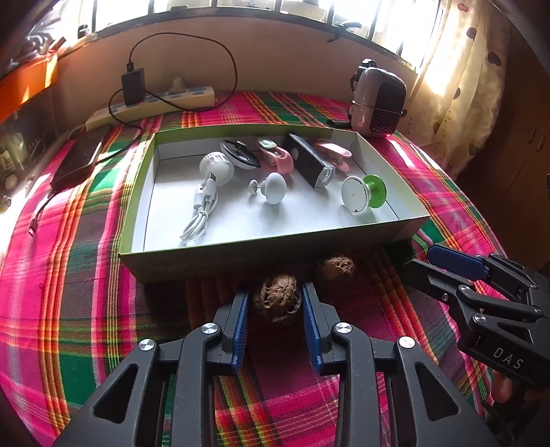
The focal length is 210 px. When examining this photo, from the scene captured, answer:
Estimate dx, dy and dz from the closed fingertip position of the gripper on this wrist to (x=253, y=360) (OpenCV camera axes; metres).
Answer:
(-0.012, 0.037, -0.026)

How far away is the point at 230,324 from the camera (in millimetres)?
82

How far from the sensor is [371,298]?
0.139 m

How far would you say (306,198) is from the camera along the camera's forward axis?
19.1 centimetres

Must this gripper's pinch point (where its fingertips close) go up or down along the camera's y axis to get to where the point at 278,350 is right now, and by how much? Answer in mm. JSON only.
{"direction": "down", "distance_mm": 33}

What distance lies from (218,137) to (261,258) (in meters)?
0.145

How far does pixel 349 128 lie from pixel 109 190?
0.387 metres

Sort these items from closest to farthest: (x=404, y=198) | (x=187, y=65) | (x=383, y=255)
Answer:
(x=383, y=255), (x=404, y=198), (x=187, y=65)

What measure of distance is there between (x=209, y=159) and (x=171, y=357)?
0.492 ft

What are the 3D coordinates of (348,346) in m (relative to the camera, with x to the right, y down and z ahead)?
(0.027, 0.042, 0.068)

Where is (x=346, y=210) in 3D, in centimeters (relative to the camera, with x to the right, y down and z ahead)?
(6.7, -2.2, 19.0)

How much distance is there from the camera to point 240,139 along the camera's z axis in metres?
0.209

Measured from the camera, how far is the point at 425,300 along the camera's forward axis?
143mm

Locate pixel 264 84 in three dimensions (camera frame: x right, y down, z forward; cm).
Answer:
(-2.5, -36.0, 42.0)

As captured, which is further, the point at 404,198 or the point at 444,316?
the point at 404,198

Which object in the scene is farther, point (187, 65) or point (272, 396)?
point (187, 65)

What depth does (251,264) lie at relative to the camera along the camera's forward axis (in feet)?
0.427

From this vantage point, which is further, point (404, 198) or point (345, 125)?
point (345, 125)

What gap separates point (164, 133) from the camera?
0.176m

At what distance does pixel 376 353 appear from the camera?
0.066m

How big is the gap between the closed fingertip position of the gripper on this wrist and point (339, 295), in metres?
0.046

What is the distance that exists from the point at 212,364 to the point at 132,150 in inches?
10.48

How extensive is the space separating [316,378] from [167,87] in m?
0.541

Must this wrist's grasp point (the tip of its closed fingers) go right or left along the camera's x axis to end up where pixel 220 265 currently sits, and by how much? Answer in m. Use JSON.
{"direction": "left", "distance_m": 0.032}

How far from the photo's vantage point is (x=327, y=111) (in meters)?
0.397

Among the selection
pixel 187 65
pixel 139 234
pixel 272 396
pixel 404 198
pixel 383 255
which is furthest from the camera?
pixel 187 65

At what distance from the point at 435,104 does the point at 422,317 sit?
0.760 metres
